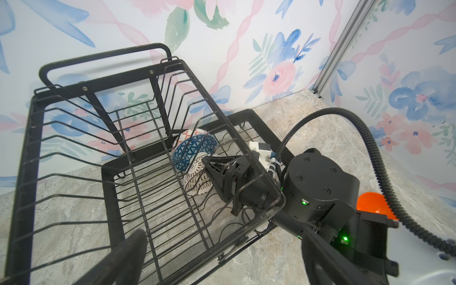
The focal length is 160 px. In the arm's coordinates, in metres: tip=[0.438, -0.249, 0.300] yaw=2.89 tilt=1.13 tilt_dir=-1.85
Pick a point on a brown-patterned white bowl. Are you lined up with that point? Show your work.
Brown-patterned white bowl: pixel (196, 179)
Spot straight below the gripper: (220, 249)
Error right in the picture: about -0.048 m
Error up in the picture: about 0.146 m
Picture right, in the arm's axes = (cos(yaw), sin(yaw)) = (cos(2.89), sin(2.89)) = (-0.969, 0.249)
Picture up, in the arm's axes = (-sin(yaw), cos(yaw)) = (-0.249, -0.969)
Move = error right * picture right + error up * picture up = -0.048 * (-0.969, 0.249) + 0.146 * (-0.249, -0.969) = (0.010, -0.153) m
Target = tip + move = (0.438, -0.249) + (0.010, -0.153) = (0.448, -0.402) m
Distance to move = sqrt(0.010^2 + (-0.153)^2) = 0.153 m
Lined up (within 0.02 m)? 0.153 >= 0.02, so no
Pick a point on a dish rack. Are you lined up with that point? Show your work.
Dish rack: pixel (99, 82)
Spot straight below the gripper: (220, 249)
Error right in the picture: about -0.179 m
Error up in the picture: about 0.198 m
Picture right, in the arm's axes = (cos(yaw), sin(yaw)) = (cos(2.89), sin(2.89)) = (-0.969, 0.249)
Picture up, in the arm's axes = (-sin(yaw), cos(yaw)) = (-0.249, -0.969)
Move = error right * picture right + error up * picture up = -0.179 * (-0.969, 0.249) + 0.198 * (-0.249, -0.969) = (0.124, -0.236) m
Target = tip + move = (0.438, -0.249) + (0.124, -0.236) = (0.562, -0.485) m
Distance to move = sqrt(0.124^2 + (-0.236)^2) = 0.267 m
Lined up (within 0.02 m)? 0.267 >= 0.02, so no
